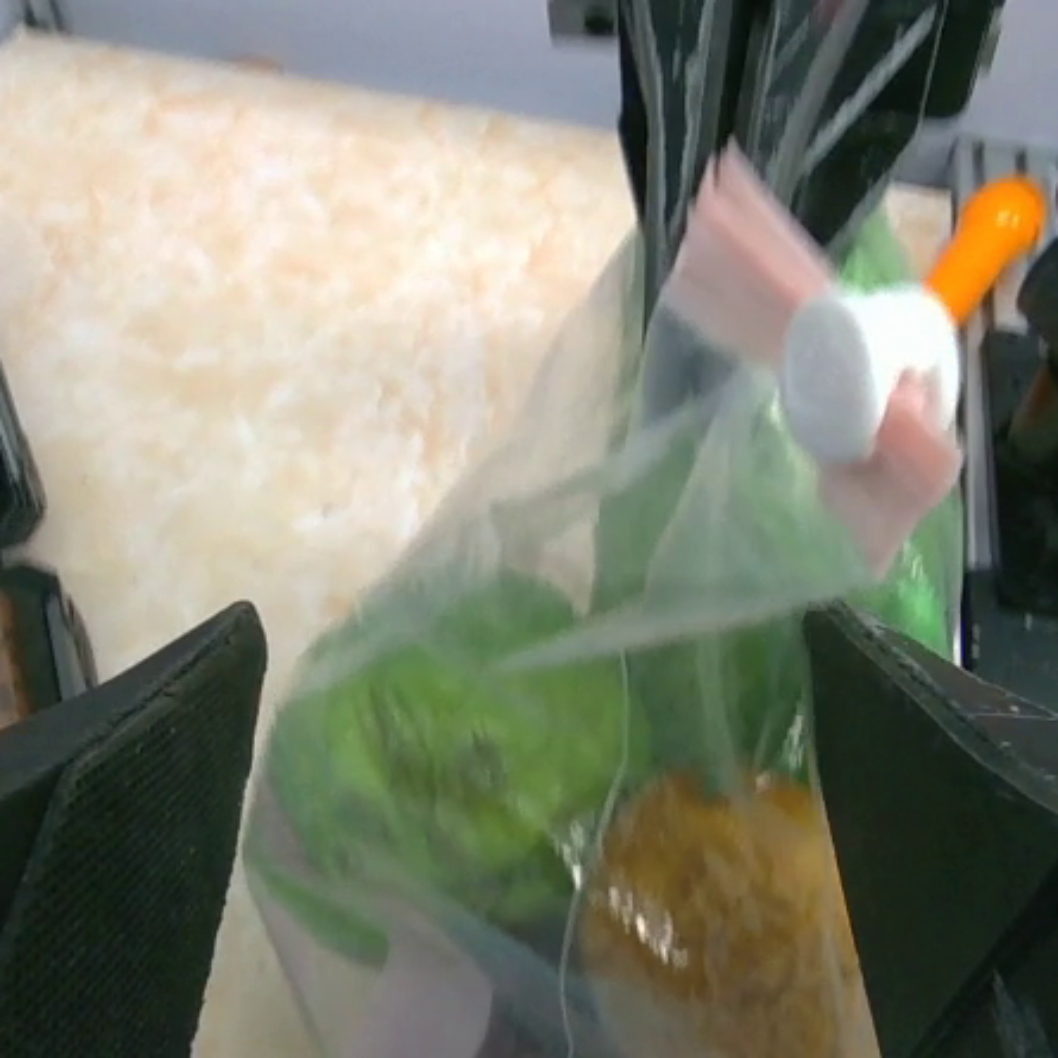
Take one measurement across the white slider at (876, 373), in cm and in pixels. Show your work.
Physical size: about 1.5 cm
Opposite edges: (781, 380), (959, 368)
Size in pixels = sqrt((959 - 781)^2 + (380 - 368)^2) = 178 px
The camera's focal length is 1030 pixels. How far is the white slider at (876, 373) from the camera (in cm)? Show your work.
Distance from the camera = focal length * physical size / size in pixels = 1030 * 1.5 / 178 = 8.7 cm
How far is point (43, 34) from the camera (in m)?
0.786
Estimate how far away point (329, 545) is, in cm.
48.7
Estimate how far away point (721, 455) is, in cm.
13.9
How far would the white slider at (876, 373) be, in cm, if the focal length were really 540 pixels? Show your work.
Distance from the camera = focal length * physical size / size in pixels = 540 * 1.5 / 178 = 4.6 cm
